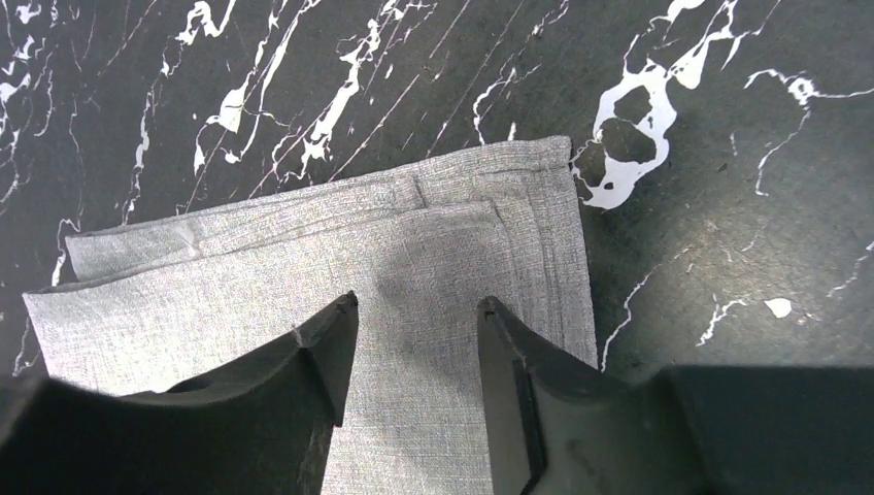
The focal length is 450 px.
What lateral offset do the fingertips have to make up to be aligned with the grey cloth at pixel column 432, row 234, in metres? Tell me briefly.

Around 0.006 m to the right.

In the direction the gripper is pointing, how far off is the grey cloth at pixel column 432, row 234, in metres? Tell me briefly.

0.024 m along the approach axis.

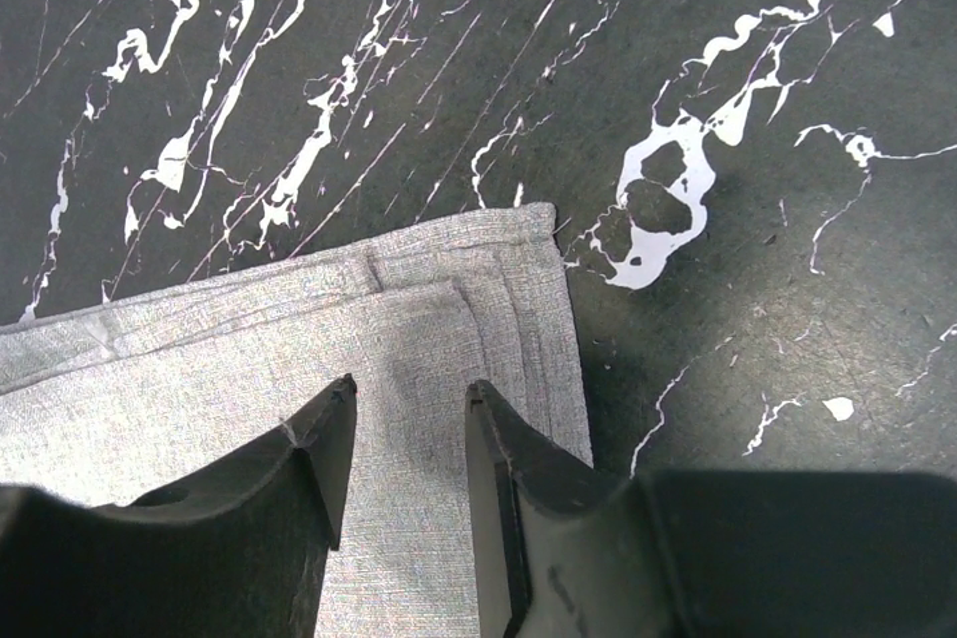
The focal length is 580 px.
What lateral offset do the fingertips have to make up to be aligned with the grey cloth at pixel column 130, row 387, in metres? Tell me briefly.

Around 0.105 m to the left.

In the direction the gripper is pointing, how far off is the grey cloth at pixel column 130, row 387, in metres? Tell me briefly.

0.038 m along the approach axis.

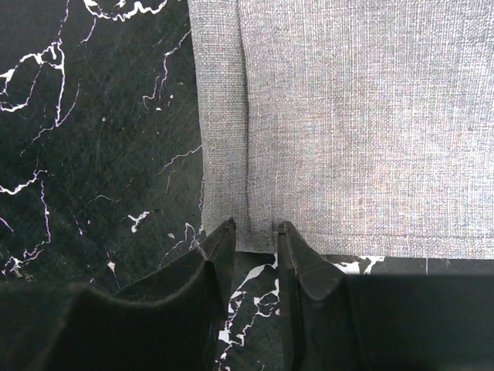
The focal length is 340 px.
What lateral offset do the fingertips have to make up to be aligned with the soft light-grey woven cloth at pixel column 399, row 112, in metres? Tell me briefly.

Around 0.063 m to the right.

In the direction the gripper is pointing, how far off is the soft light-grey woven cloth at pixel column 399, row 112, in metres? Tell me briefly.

0.033 m along the approach axis.

